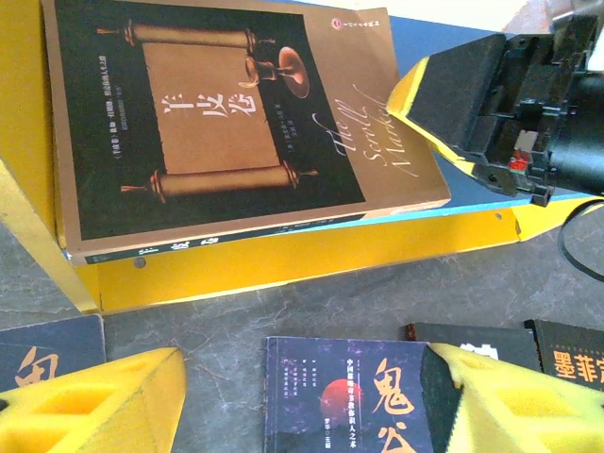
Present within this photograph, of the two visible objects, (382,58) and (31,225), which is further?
(382,58)

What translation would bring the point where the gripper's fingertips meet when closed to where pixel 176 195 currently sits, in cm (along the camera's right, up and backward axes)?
(-5.7, 4.9, -7.8)

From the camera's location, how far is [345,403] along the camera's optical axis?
1.007 ft

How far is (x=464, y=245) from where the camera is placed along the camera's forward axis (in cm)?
43.9

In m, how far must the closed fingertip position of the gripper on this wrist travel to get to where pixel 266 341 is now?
0.232

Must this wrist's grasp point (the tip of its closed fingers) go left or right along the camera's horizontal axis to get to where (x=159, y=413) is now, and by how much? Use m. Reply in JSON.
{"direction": "left", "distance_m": 0.031}

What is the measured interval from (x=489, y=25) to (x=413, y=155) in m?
0.514

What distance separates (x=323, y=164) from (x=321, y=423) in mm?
212

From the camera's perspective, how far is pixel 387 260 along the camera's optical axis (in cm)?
39.2

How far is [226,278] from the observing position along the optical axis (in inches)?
12.84

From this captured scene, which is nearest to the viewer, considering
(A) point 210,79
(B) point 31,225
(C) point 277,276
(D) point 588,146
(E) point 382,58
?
(B) point 31,225

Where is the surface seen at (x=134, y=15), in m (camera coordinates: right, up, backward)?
(-0.088, 0.115, -0.199)

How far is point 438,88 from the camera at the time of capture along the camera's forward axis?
7.63 inches

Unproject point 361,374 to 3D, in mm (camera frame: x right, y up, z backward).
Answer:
(55, -126, -318)

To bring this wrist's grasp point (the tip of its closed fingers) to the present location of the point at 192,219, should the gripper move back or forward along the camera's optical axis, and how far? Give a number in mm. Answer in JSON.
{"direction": "forward", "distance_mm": 77}

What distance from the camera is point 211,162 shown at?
184mm

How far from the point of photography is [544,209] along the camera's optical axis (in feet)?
1.476

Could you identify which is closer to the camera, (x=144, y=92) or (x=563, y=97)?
(x=563, y=97)

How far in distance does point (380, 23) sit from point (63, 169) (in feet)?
0.728

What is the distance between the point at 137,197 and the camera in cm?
16.5

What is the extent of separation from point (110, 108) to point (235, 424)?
0.244m

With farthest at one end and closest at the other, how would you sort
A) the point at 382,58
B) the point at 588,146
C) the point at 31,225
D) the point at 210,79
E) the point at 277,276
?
the point at 277,276 > the point at 382,58 > the point at 210,79 > the point at 588,146 > the point at 31,225

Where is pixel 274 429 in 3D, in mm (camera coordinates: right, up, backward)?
(-18, -157, -286)

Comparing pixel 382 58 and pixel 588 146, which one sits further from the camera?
pixel 382 58

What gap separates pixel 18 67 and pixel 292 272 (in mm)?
256

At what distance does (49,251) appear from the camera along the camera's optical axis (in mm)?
168

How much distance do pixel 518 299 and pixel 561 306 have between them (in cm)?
6.8
